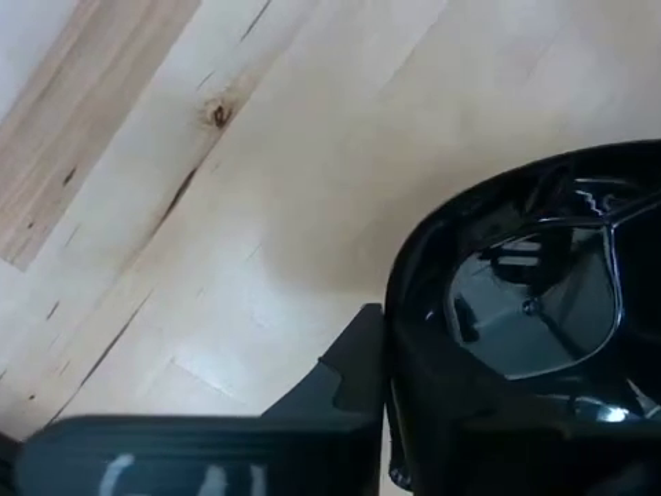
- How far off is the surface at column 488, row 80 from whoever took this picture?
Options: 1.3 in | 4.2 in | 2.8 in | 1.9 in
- 4.2 in
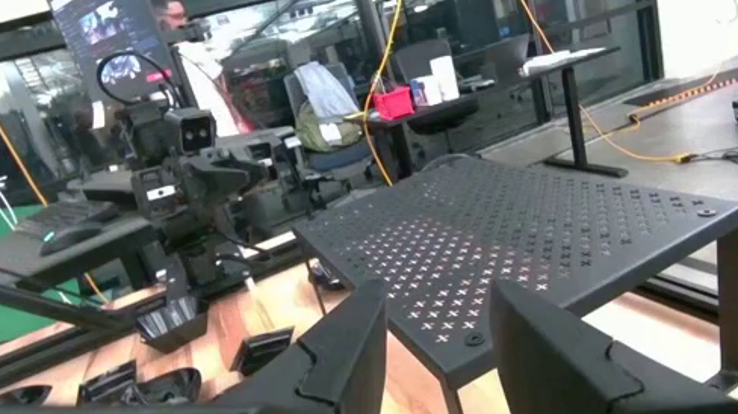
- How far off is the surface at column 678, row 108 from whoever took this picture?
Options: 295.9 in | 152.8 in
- 152.8 in
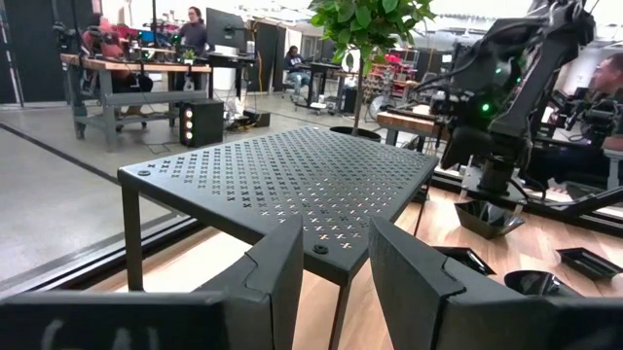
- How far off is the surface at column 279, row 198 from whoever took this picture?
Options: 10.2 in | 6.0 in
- 10.2 in
